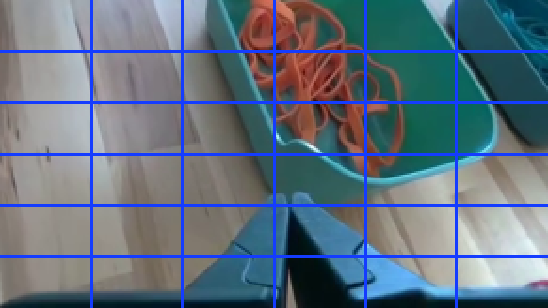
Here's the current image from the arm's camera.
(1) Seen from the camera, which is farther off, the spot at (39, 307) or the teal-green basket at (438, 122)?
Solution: the teal-green basket at (438, 122)
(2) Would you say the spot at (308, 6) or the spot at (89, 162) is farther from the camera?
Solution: the spot at (308, 6)
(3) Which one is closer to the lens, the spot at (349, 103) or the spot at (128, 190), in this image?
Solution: the spot at (128, 190)
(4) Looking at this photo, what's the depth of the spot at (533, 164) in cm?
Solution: 27.3 cm
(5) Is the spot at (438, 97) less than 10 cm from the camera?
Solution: no
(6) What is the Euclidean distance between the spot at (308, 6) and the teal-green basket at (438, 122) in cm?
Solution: 9.9 cm
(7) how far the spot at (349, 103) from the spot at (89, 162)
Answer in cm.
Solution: 13.5 cm
